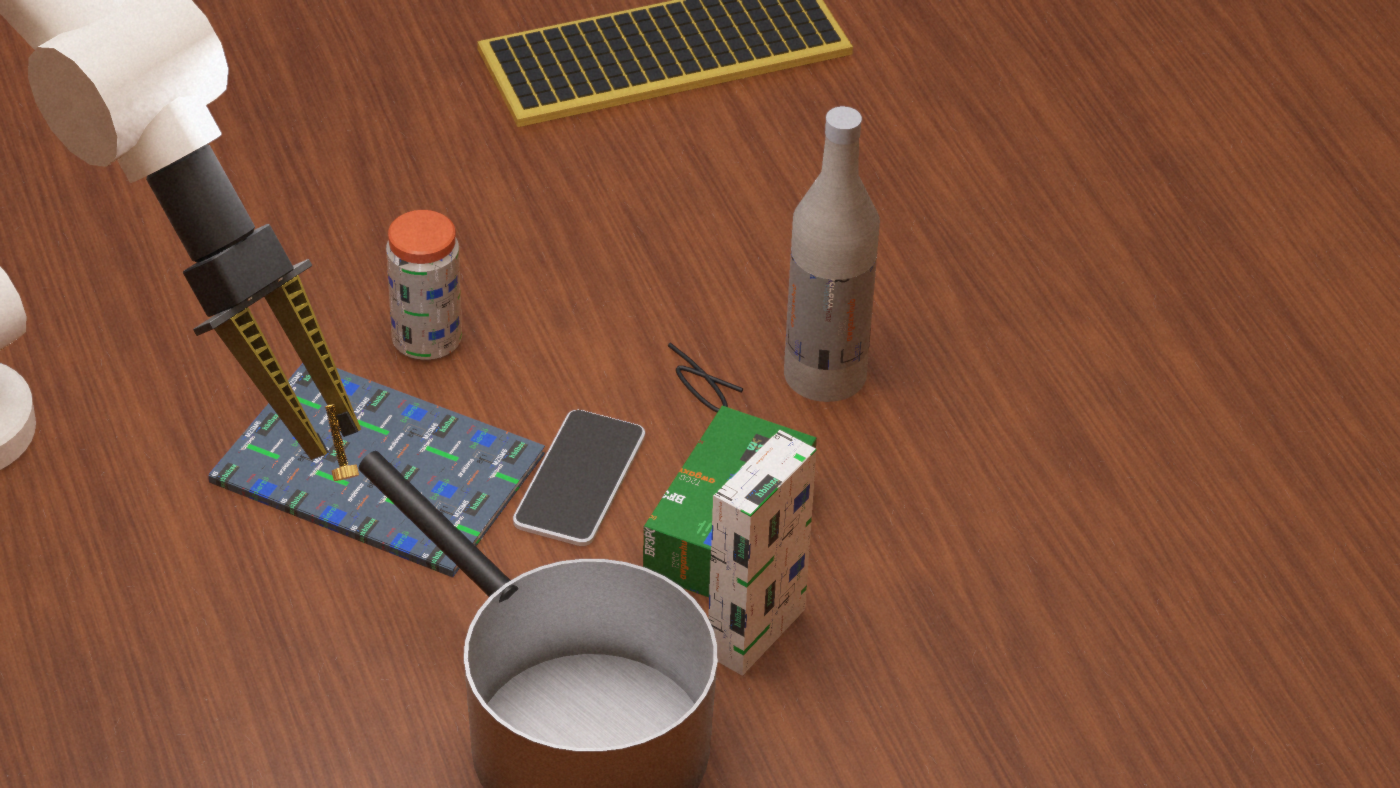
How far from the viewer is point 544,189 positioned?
120.85 inches

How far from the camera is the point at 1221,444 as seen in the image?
2844 millimetres

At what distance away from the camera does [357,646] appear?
2.649 meters

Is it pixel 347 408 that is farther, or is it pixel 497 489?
pixel 497 489

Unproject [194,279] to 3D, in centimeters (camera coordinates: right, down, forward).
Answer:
(-36.8, -8.3, 230.7)

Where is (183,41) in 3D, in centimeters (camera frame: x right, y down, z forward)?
(-37.0, -25.3, 227.2)

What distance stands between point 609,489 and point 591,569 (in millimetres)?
208

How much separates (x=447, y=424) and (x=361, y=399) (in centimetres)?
8.4

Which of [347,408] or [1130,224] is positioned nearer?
[347,408]

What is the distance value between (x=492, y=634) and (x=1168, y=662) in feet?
1.869

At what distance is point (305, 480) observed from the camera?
277.0cm

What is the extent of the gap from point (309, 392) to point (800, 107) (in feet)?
2.041

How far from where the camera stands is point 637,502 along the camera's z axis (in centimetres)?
277.5

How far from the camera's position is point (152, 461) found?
2.796 m

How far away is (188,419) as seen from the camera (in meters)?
2.835

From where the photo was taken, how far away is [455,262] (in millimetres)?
2832

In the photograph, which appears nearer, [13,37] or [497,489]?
[497,489]
